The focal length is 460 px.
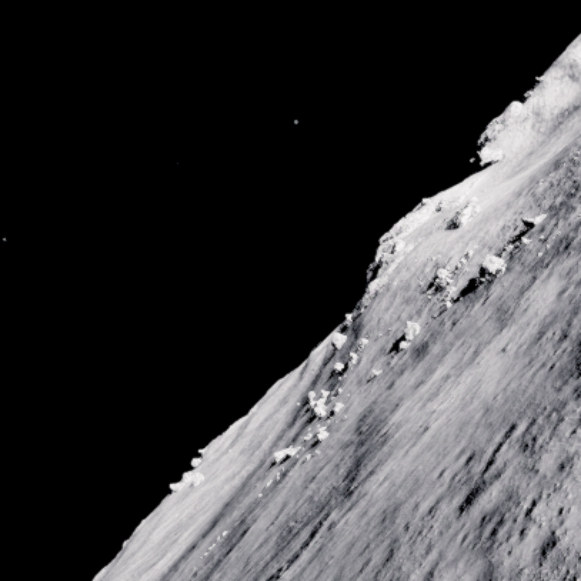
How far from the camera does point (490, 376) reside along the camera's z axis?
55.5ft

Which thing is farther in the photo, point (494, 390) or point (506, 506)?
point (494, 390)

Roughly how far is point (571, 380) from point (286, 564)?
12191 millimetres

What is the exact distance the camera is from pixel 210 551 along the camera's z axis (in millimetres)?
36203

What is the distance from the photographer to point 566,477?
26.4 feet

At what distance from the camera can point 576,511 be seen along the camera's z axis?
7.08 metres

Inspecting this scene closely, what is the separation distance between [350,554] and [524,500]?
628cm

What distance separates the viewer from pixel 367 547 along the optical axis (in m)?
12.2

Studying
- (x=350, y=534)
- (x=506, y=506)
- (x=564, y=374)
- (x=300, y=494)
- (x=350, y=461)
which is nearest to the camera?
(x=506, y=506)

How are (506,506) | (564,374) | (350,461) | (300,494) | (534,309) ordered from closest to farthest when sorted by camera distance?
(506,506) < (564,374) < (534,309) < (350,461) < (300,494)

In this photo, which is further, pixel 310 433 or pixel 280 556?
pixel 310 433

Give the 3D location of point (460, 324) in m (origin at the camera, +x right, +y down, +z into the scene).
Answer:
(11.32, 2.47, 30.69)

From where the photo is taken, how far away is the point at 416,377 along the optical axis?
27852mm

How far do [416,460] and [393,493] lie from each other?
5.20 ft

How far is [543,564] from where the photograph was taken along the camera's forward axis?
6621mm

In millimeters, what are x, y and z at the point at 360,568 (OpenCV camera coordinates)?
(1840, 7338, 11357)

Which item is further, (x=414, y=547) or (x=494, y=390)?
(x=494, y=390)

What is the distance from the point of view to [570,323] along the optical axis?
596 inches

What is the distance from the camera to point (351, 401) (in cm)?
4265

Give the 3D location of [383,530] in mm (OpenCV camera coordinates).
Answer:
(2620, 6808, 12335)

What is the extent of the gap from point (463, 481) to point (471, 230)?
215ft

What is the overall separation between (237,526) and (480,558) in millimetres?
32370

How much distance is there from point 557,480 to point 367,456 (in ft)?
44.6
